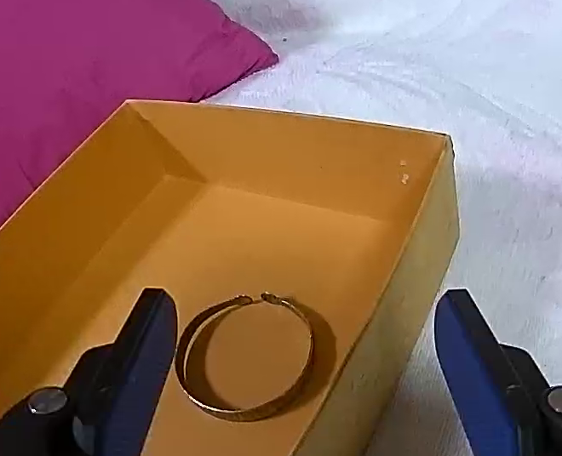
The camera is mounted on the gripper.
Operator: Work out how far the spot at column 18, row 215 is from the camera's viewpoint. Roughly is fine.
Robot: 26cm
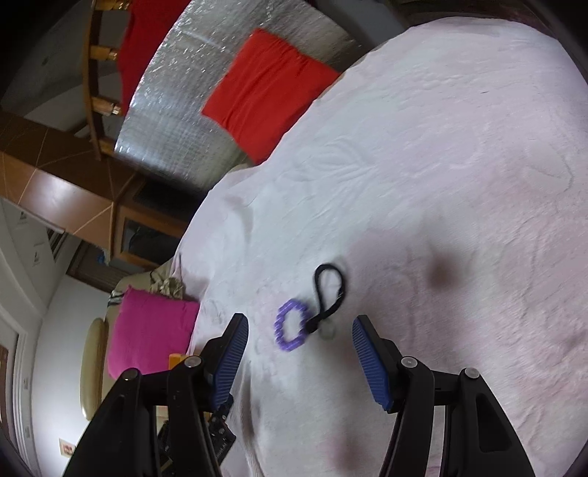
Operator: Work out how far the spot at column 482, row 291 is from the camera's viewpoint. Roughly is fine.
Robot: 10cm
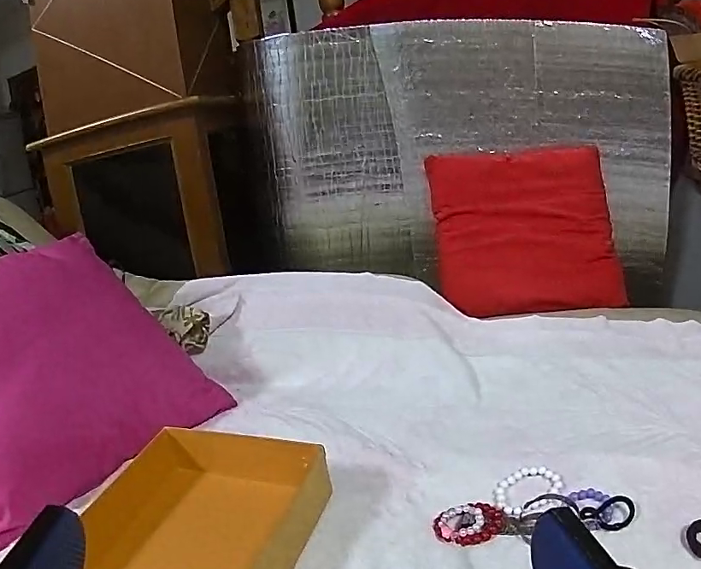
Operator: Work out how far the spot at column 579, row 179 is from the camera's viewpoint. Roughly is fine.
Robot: 110cm
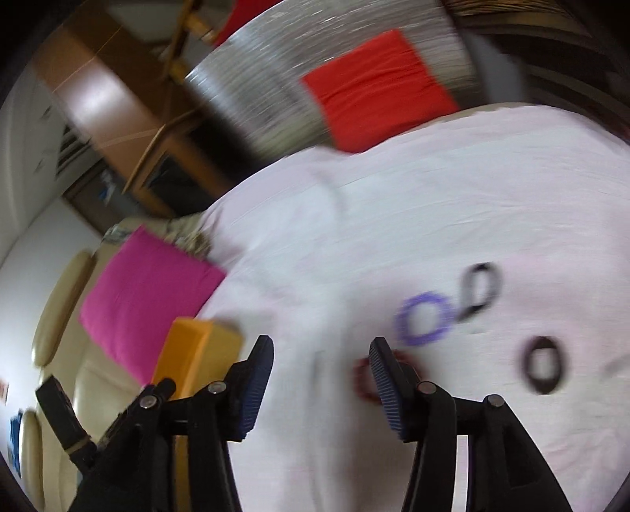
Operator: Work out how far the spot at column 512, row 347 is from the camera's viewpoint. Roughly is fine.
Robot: 15cm
